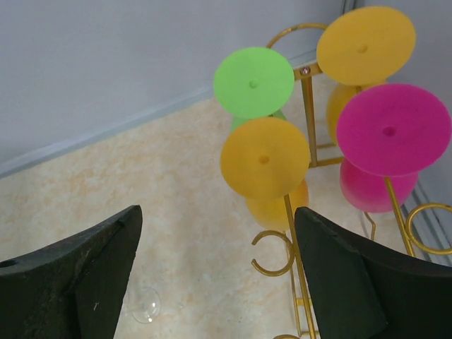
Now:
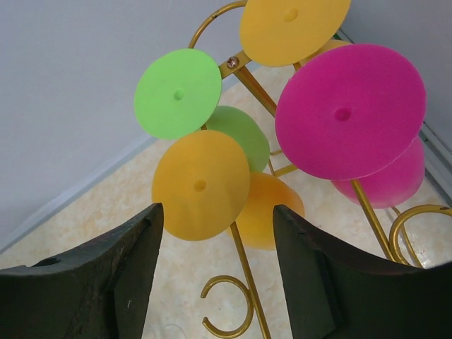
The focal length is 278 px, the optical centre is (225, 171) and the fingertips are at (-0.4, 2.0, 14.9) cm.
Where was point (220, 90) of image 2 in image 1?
[292, 89]
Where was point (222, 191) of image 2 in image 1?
[283, 168]
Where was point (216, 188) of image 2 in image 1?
[277, 165]
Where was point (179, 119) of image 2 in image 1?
[252, 104]
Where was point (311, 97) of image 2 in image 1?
[368, 113]
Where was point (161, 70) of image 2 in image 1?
[241, 59]
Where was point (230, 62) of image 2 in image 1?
[303, 69]
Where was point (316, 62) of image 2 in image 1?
[376, 89]
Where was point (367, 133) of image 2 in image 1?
[404, 149]
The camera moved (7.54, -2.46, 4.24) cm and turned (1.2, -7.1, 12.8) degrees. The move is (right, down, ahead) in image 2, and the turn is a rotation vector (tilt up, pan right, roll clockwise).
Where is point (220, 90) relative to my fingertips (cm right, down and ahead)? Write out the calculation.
Same point in image 1: (292, 89)
Lens distortion: small
With the camera's turn undone = (292, 89) rotated by (-1.2, 7.1, -12.8) degrees = (309, 76)
Shift in x = 309 − 220 = 89 px
Pixels from centre = 309 − 225 = 84 px
Depth = (focal length × move right − pixels from centre × move ahead) ÷ shift = (278 × 7.54 − 84 × 4.24) ÷ 89 = (2096.12 − 356.16) ÷ 89 = 1739.96 ÷ 89 = 19.6 cm
Right of the camera = (x − centre x) × depth ÷ focal length = (220 − 225) × 19.6 ÷ 278 = -0.4 cm
Down from the camera = (y − centre y) × depth ÷ focal length = (90 − 171) × 19.6 ÷ 278 = -5.7 cm
From the fingertips = (right, down, depth) − fingertips = (-0.4, -5.7, 19.6) − (-0.4, 2.0, 14.9) = (0.0, -7.7, 4.7) cm
Would the fingertips close on that exact spot? no
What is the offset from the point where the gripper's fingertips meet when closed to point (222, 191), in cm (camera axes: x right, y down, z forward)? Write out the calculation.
Same point in image 1: (283, 168)
Lens distortion: small
With the camera's turn undone = (283, 168) rotated by (-1.2, 7.1, -12.8) degrees = (318, 157)
Shift in x = 318 − 222 = 96 px
Pixels from centre = 318 − 225 = 93 px
Depth = (focal length × move right − pixels from centre × move ahead) ÷ shift = (278 × 7.54 − 93 × 4.24) ÷ 96 = (2096.12 − 394.32) ÷ 96 = 1701.8 ÷ 96 = 17.7 cm
Right of the camera = (x − centre x) × depth ÷ focal length = (222 − 225) × 17.7 ÷ 278 = -0.2 cm
Down from the camera = (y − centre y) × depth ÷ focal length = (191 − 171) × 17.7 ÷ 278 = 1.3 cm
From the fingertips = (right, down, depth) − fingertips = (-0.2, 1.3, 17.7) − (-0.4, 2.0, 14.9) = (0.2, -0.7, 2.8) cm
Would the fingertips close on that exact spot? no
